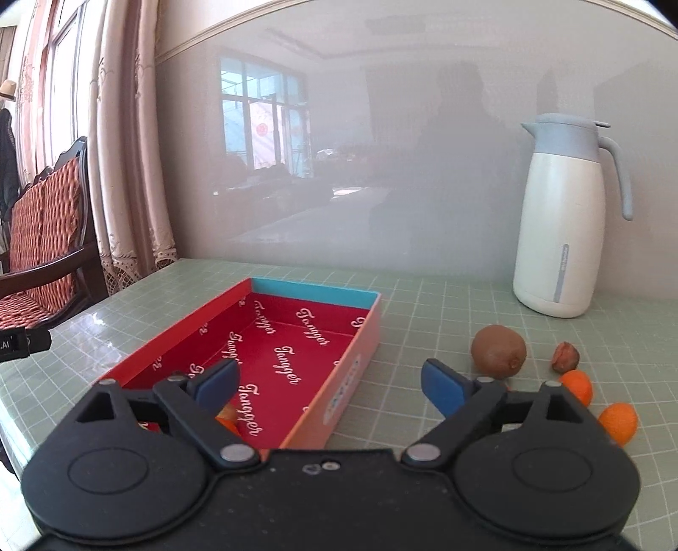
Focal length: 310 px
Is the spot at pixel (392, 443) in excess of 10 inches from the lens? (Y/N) N
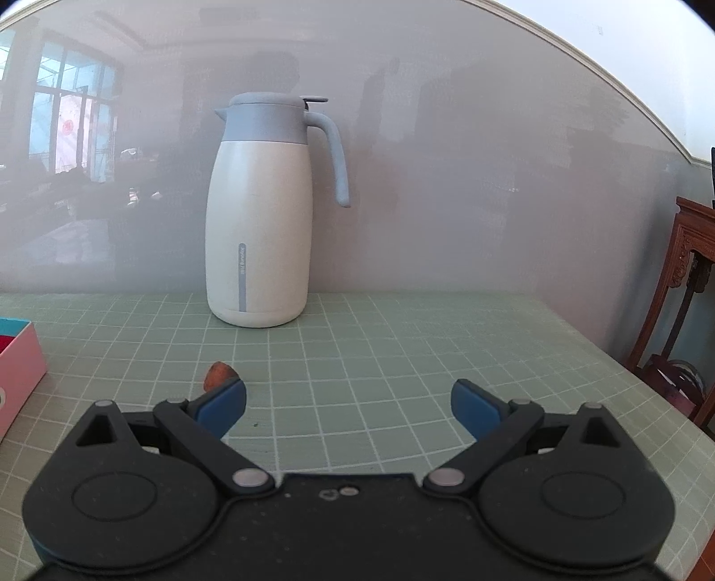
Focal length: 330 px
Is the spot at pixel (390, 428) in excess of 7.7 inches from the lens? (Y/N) Y
